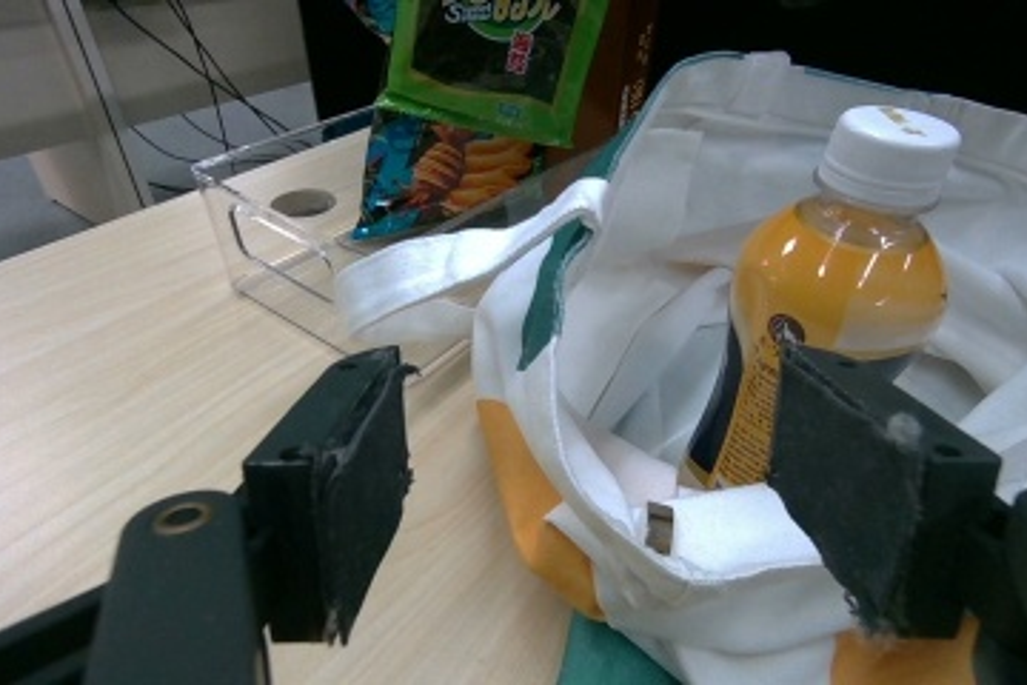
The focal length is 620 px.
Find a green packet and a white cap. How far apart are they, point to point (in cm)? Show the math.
Green packet: pixel (489, 55), depth ~ 31.7 cm
White cap: pixel (891, 146), depth ~ 15.2 cm
Offset in the image plane ~ 15.1 cm
Depth offset = 31.7 - 15.2 = 16.5 cm
Straight-line distance = sqrt(offset in the image plane**2 + depth offset**2) = sqrt(15.1**2 + 16.5**2) = 22.4 cm
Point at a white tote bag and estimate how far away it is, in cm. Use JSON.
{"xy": [594, 323], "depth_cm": 34.4}
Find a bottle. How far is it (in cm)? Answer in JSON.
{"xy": [837, 283], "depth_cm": 16.8}
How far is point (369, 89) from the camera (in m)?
1.44
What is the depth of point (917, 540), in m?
0.07
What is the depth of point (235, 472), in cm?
27.1
